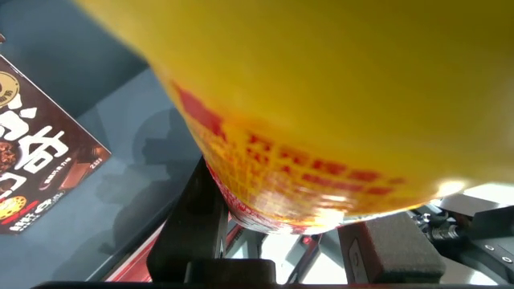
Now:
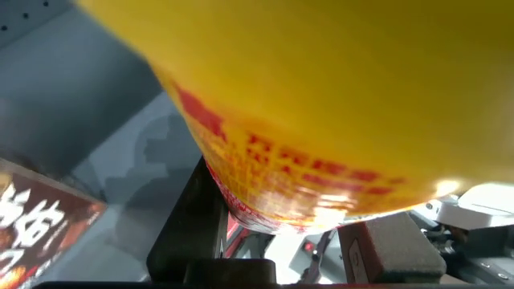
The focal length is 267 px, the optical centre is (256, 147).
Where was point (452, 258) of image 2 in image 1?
[455, 243]
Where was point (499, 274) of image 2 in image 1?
[503, 258]
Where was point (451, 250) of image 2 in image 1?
[455, 234]
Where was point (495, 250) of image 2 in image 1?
[501, 231]
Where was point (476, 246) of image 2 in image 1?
[481, 229]
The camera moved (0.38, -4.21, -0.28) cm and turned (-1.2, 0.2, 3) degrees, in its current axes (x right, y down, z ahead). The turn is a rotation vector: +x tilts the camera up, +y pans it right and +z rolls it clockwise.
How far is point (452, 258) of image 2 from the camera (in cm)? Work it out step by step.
In image 1: (455, 243)
Lens distortion: small
Corrected for the turn = (455, 243) rotated by (1.2, -0.2, -3) degrees = (457, 226)
Shift in y = 226 - 258 = -32 px
Pixels from centre = 226 - 147 = 79 px
Depth = (focal length * move down - pixels from centre * move ahead) / shift = (267 * (-4.21) - 79 * (-0.28)) / (-32) = (-1124.07 - (-22.12)) / (-32) = -1101.95 / (-32) = 34.4 cm
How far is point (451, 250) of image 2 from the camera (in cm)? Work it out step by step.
In image 1: (455, 234)
Lens distortion: small
Corrected for the turn = (455, 234) rotated by (1.2, -0.2, -3) degrees = (456, 217)
Shift in y = 217 - 250 = -33 px
Pixels from centre = 217 - 147 = 70 px
Depth = (focal length * move down - pixels from centre * move ahead) / shift = (267 * (-4.21) - 70 * (-0.28)) / (-33) = (-1124.07 - (-19.6)) / (-33) = -1104.47 / (-33) = 33.5 cm
